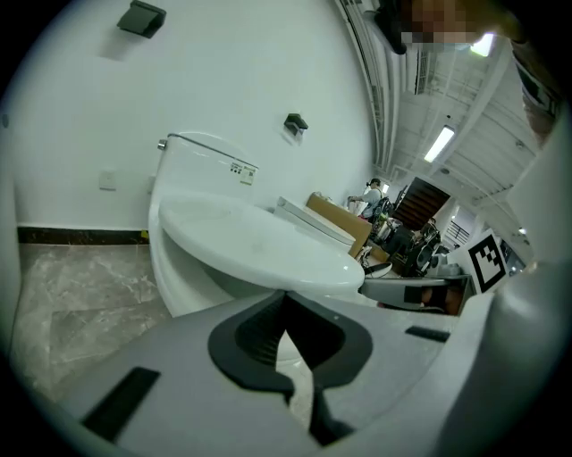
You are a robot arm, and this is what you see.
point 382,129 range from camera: 2135 millimeters
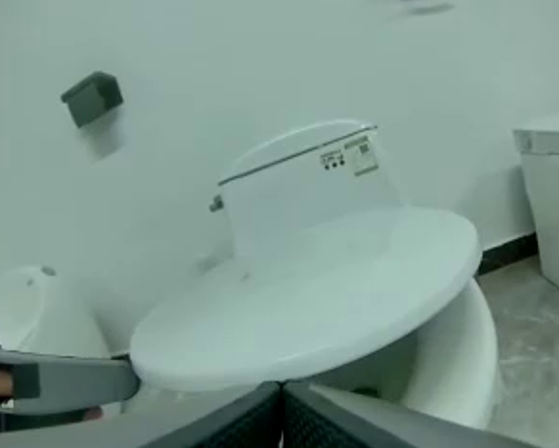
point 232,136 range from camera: 906 millimeters
